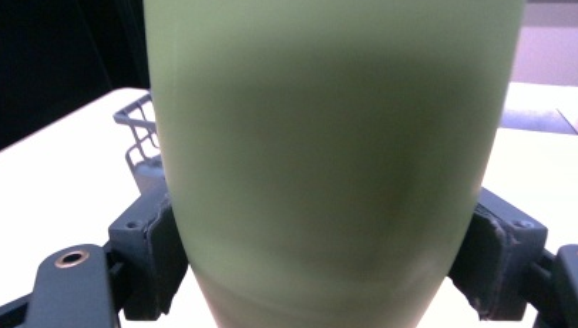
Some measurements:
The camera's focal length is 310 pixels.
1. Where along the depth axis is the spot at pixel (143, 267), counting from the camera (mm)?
69
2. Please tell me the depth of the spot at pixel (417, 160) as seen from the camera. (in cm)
4.9
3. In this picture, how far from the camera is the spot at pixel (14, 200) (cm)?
35.2
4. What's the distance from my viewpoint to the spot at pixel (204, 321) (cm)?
23.2
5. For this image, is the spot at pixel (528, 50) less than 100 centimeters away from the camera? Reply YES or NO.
NO.
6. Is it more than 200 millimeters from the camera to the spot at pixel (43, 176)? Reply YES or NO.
YES.
